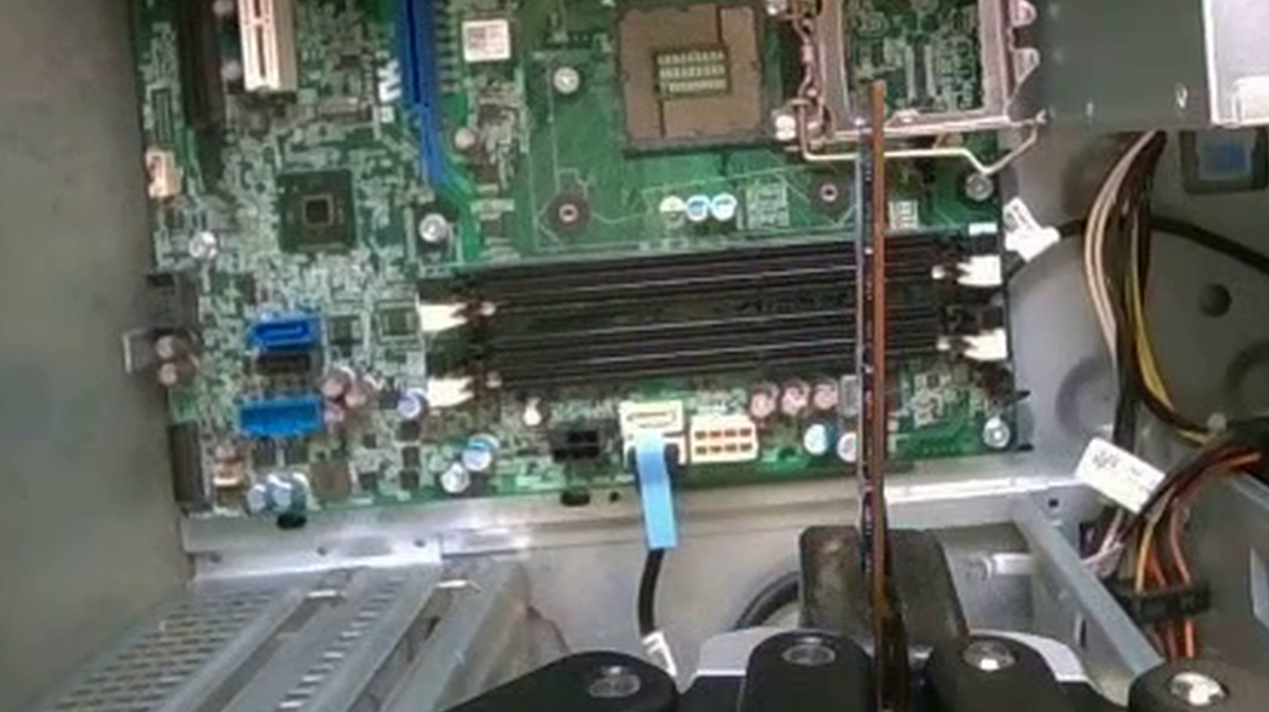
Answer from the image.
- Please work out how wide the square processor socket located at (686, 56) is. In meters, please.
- 0.040 m
